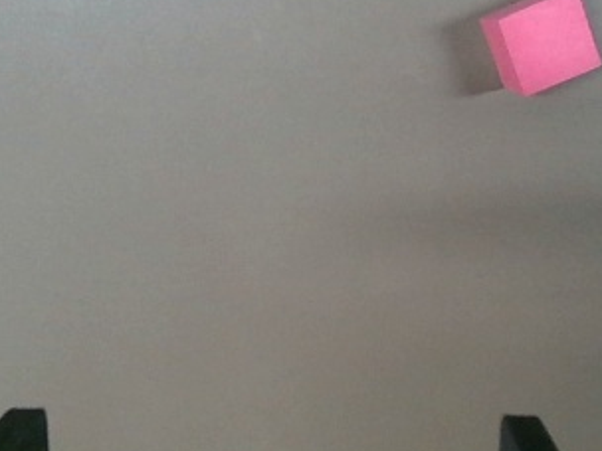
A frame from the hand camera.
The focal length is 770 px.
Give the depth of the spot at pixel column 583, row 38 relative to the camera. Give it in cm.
52.5
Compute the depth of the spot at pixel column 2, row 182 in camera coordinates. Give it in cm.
63.1
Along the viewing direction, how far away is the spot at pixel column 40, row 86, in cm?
60.6
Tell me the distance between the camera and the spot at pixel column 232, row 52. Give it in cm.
59.4
